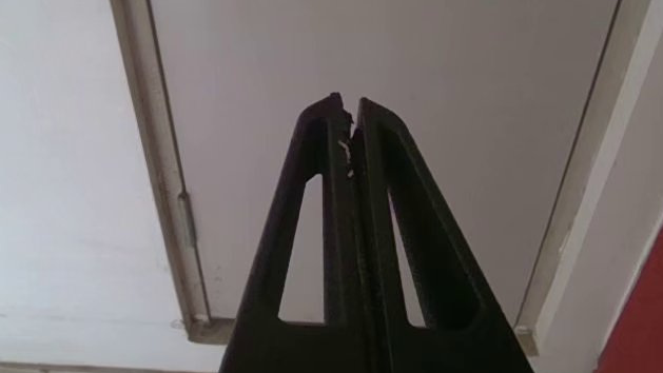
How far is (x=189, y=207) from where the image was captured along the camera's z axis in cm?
95.2

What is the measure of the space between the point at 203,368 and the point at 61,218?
0.392 meters

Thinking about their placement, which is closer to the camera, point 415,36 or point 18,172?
point 415,36

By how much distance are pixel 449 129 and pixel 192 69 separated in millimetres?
317

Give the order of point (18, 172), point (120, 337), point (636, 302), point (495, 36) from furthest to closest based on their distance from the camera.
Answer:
point (120, 337), point (636, 302), point (18, 172), point (495, 36)

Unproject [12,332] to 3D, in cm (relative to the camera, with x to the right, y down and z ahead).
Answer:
(-54.1, 24.7, 113.9)

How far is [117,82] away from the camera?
77.4 centimetres

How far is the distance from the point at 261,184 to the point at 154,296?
28.6 centimetres

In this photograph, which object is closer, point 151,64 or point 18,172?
point 151,64

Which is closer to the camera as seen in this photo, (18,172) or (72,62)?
(72,62)

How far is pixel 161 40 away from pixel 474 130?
388mm

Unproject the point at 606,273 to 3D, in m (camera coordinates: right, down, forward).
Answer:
(0.374, 0.117, 0.968)

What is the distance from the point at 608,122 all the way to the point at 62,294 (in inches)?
32.24

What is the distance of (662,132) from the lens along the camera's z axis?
79.4cm

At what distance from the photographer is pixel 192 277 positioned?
41.84 inches

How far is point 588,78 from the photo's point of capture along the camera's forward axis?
789 millimetres

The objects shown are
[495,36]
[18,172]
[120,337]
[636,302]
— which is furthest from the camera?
[120,337]

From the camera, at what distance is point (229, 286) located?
107.4 cm

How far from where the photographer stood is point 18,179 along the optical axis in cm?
88.8

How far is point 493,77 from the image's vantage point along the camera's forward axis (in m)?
0.789

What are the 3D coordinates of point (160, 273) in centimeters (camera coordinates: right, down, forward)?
(-25.5, 12.8, 101.3)

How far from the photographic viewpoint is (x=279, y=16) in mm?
740

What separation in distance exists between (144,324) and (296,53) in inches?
22.25
